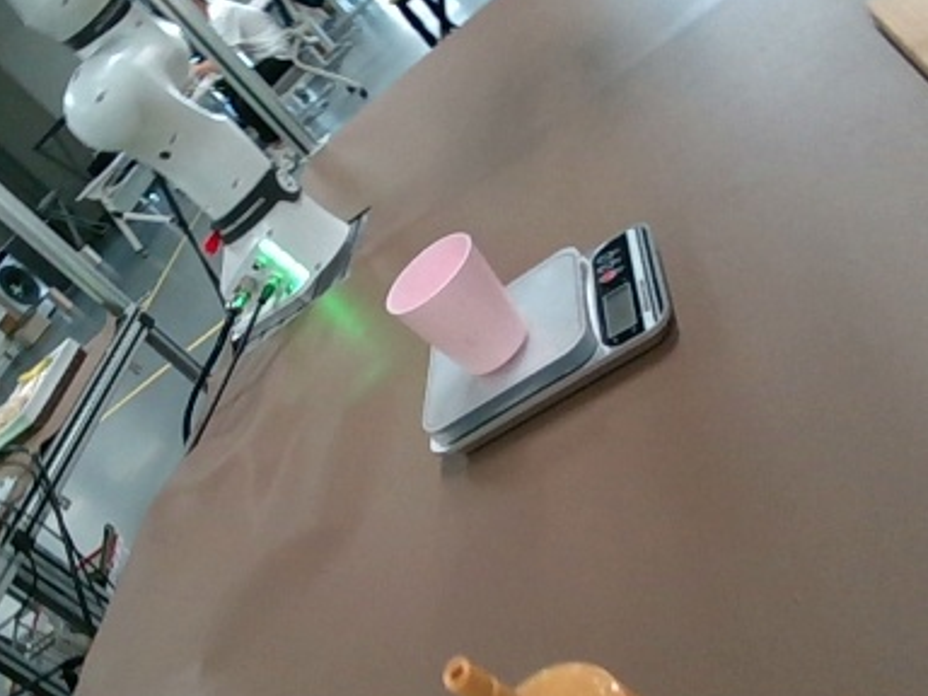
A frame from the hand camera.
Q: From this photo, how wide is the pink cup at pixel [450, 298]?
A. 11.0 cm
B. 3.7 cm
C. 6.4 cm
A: C
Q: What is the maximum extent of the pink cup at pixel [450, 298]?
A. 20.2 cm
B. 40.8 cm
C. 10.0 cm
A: C
